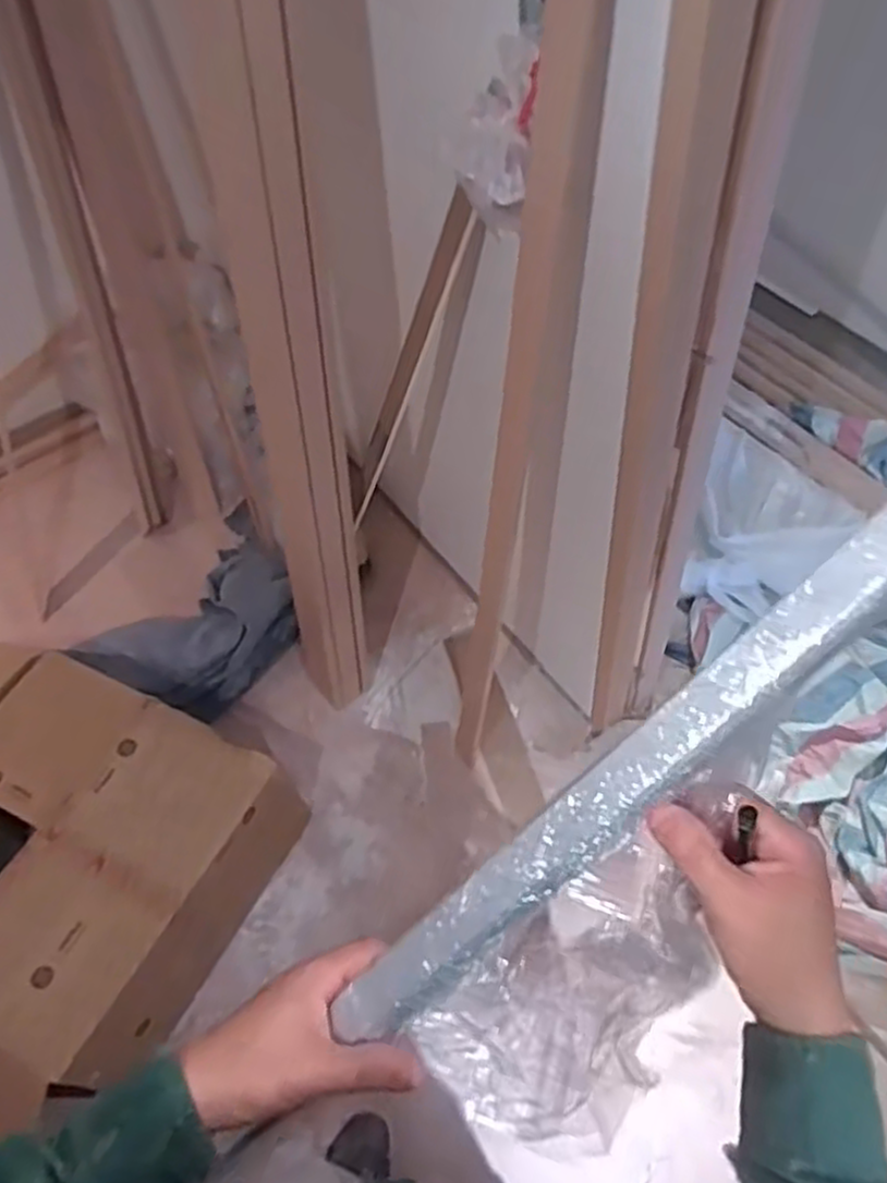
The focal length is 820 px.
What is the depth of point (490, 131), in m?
0.767
